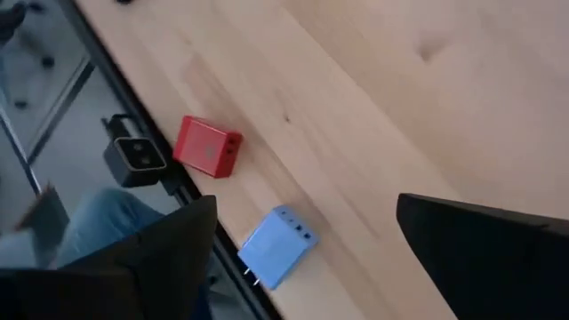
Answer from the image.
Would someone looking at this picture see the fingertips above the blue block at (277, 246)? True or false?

True.

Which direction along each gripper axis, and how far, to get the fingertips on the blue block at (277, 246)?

Left by 1.5 cm, down by 9.7 cm and forward by 10.5 cm.

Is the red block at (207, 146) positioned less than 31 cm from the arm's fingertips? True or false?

True.

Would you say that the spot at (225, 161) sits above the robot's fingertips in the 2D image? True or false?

True.

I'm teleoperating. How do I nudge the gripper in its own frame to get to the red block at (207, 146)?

Left by 8.2 cm, down by 2.8 cm and forward by 16.2 cm.

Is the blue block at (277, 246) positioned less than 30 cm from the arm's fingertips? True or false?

True.

